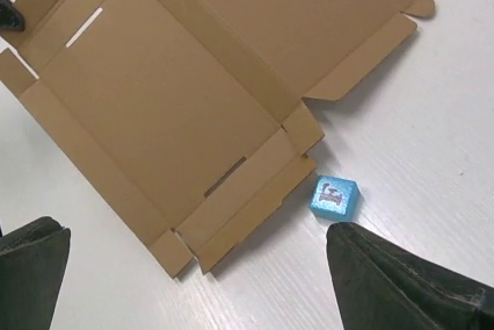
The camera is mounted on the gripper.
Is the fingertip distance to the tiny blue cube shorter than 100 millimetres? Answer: no
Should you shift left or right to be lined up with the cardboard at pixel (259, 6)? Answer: right
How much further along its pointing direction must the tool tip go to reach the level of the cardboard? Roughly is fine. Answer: 294 millimetres
